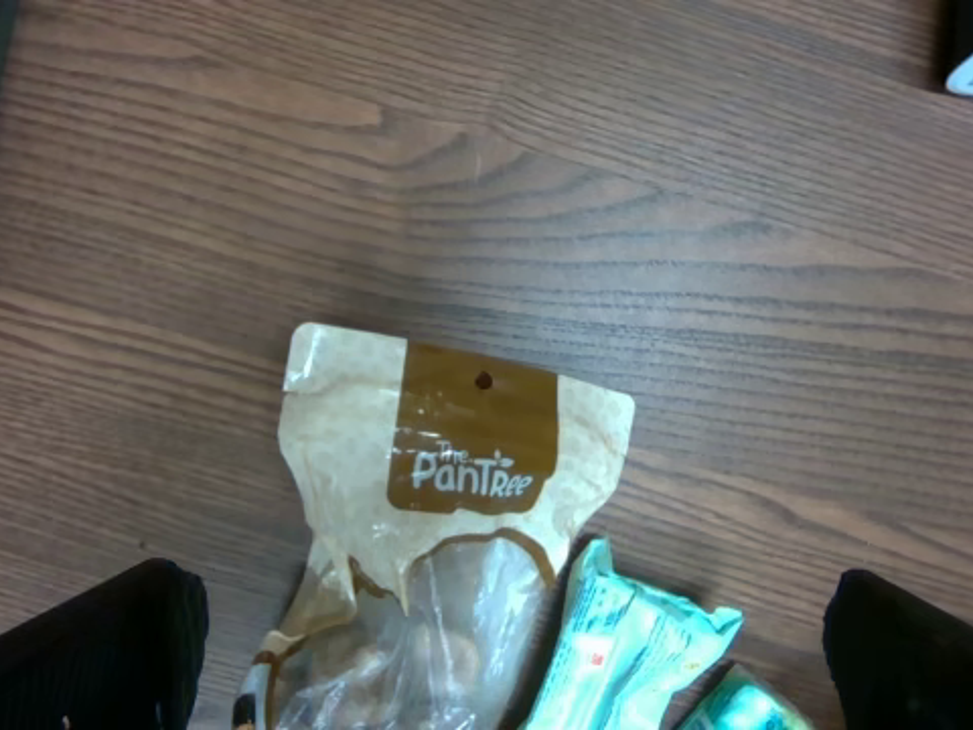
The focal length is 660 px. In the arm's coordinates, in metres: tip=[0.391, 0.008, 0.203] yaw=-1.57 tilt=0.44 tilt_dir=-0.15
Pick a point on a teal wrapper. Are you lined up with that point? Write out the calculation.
Teal wrapper: pixel (753, 700)
Spot straight below the gripper: (475, 446)
Error right in the picture ≈ 0.125 m
Error up in the picture ≈ -0.116 m
Picture right, in the arm's axes = (cos(yaw), sin(yaw)) = (cos(-1.57), sin(-1.57)) = (0.001, -1.000)
Picture up, in the arm's axes = (-sin(yaw), cos(yaw)) = (1.000, 0.001)
Move = error right · picture right + error up · picture up = 0.125 · (0.001, -1.000) + (-0.116) · (1.000, 0.001) = (-0.116, -0.125) m
New position = tip + move = (0.391, 0.008) + (-0.116, -0.125) = (0.275, -0.117) m
Length of the move = √((-0.116)² + (-0.125)²) = 0.171 m
Lined up (within 0.02 m)? 0.171 ≥ 0.02, so no
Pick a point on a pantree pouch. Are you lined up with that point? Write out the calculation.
Pantree pouch: pixel (455, 449)
Spot straight below the gripper: (475, 446)
Error right in the picture ≈ -0.008 m
Error up in the picture ≈ -0.001 m
Picture right, in the arm's axes = (cos(yaw), sin(yaw)) = (cos(-1.57), sin(-1.57)) = (0.001, -1.000)
Picture up, in the arm's axes = (-sin(yaw), cos(yaw)) = (1.000, 0.001)
Move = error right · picture right + error up · picture up = -0.008 · (0.001, -1.000) + (-0.001) · (1.000, 0.001) = (-0.001, 0.008) m
New position = tip + move = (0.391, 0.008) + (-0.001, 0.008) = (0.390, 0.016) m
Length of the move = √((-0.001)² + 0.008²) = 0.008 m
Lined up (within 0.02 m)? 0.008 < 0.02, so yes
